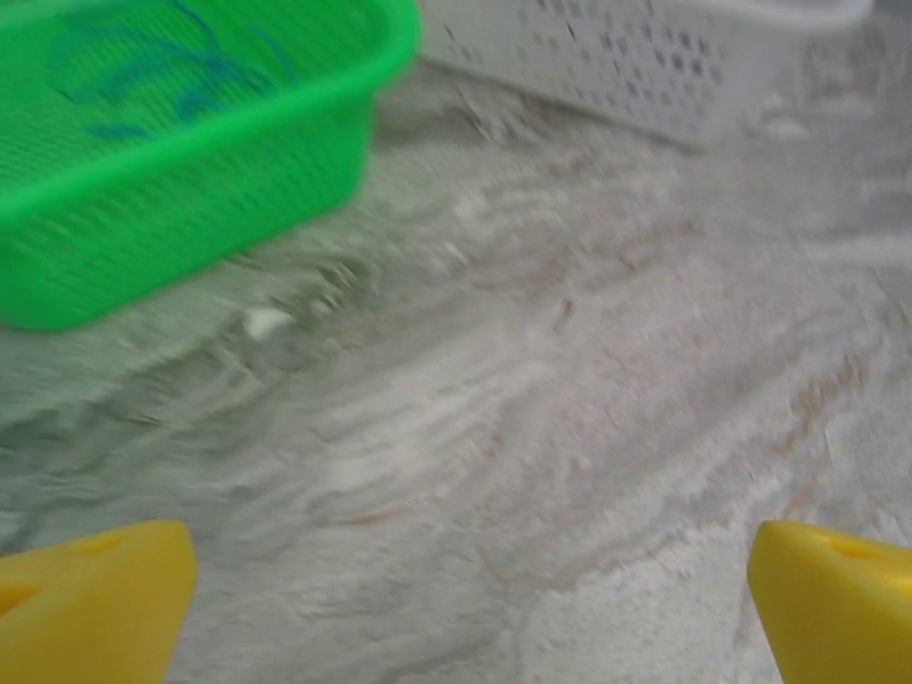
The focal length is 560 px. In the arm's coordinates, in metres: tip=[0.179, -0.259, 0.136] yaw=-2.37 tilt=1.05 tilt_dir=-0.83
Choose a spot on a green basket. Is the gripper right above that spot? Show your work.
Green basket: at (111, 214)
Going straight down, the gripper lands at: (452, 644)
Gap right in the picture ~ -0.136 m
Gap up in the picture ~ 0.138 m
Picture right, in the arm's axes = (cos(yaw), sin(yaw)) = (cos(-2.37), sin(-2.37)) = (-0.717, -0.697)
Picture up, in the arm's axes = (-sin(yaw), cos(yaw)) = (0.697, -0.717)
Move = gap right * picture right + gap up * picture up = -0.136 * (-0.717, -0.697) + 0.138 * (0.697, -0.717) = (0.194, -0.004) m
Target = tip + move = (0.179, -0.259) + (0.194, -0.004) = (0.373, -0.263) m
Length of the move = sqrt(0.194**2 + (-0.004)**2) = 0.194 m
Lined up (within 0.02 m)? 0.194 >= 0.02, so no
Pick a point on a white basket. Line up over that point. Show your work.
White basket: at (676, 70)
Going straight down, the gripper lands at: (452, 644)
Gap right in the picture ~ 0.119 m
Gap up in the picture ~ 0.280 m
Picture right, in the arm's axes = (cos(yaw), sin(yaw)) = (cos(-2.37), sin(-2.37)) = (-0.717, -0.697)
Picture up, in the arm's axes = (-sin(yaw), cos(yaw)) = (0.697, -0.717)
Move = gap right * picture right + gap up * picture up = 0.119 * (-0.717, -0.697) + 0.280 * (0.697, -0.717) = (0.110, -0.284) m
Target = tip + move = (0.179, -0.259) + (0.110, -0.284) = (0.289, -0.543) m
Length of the move = sqrt(0.110**2 + (-0.284)**2) = 0.305 m
Lined up before moving (within 0.02 m)? 0.305 >= 0.02, so no
